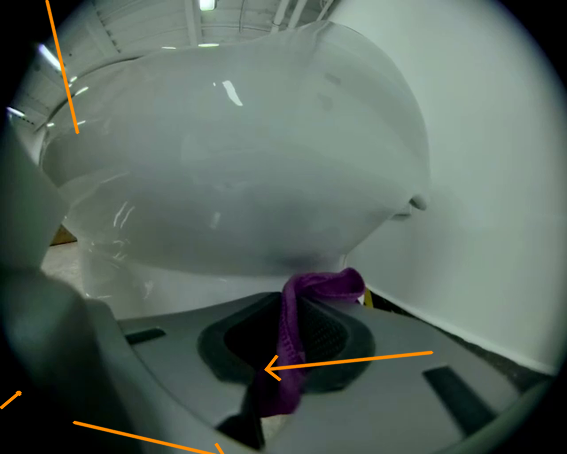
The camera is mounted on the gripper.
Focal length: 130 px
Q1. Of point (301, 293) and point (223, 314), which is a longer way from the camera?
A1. point (301, 293)

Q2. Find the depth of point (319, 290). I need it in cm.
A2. 10.5

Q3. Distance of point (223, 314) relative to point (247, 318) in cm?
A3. 1.3

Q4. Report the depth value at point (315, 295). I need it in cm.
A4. 10.4

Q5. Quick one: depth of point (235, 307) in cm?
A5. 7.1

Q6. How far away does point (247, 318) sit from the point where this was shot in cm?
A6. 6.3

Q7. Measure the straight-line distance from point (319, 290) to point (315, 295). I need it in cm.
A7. 0.5

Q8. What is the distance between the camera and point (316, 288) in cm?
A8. 10.6

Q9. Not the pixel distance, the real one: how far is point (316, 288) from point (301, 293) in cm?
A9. 1.3

